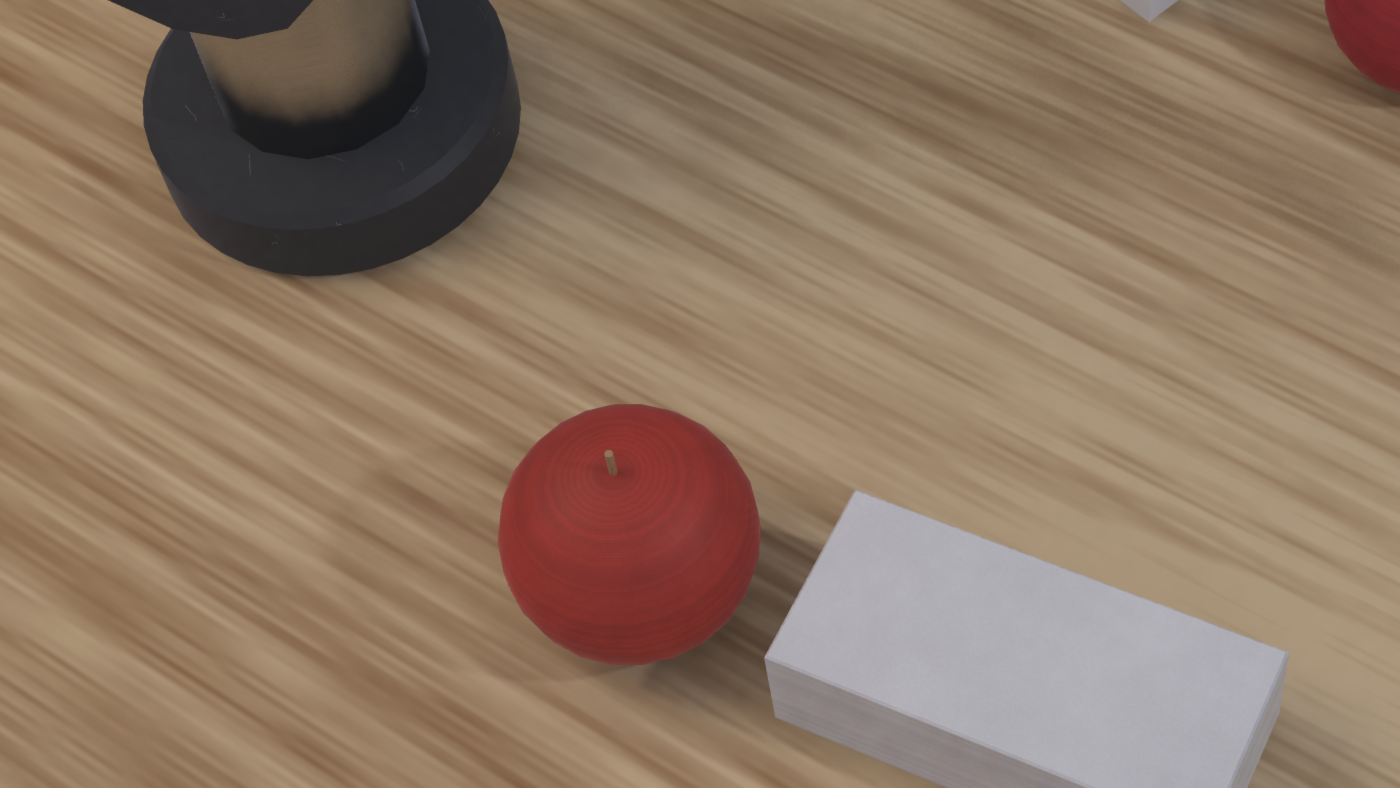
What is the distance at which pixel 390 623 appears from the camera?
0.853 metres

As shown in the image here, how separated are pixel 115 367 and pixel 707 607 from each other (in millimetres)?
247

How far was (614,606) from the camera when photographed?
785mm

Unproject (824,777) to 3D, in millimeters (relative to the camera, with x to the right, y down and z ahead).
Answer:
(37, 115, 809)

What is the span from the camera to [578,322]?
0.909m

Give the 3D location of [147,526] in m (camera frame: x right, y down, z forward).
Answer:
(-0.180, 0.043, 0.883)

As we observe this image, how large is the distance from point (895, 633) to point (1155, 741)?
0.266ft

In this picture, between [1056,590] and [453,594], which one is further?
[453,594]

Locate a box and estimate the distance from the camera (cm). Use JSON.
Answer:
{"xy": [1012, 666], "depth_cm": 77.7}

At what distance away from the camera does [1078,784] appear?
0.756 metres

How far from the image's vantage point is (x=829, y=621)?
79.1cm

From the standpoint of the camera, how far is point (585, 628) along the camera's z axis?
793mm

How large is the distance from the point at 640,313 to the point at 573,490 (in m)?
0.133

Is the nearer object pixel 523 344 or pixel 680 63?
pixel 523 344

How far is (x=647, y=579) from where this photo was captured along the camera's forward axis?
30.80 inches

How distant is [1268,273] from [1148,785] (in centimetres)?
21.2

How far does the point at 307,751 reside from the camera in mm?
832

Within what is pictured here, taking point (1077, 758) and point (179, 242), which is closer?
point (1077, 758)
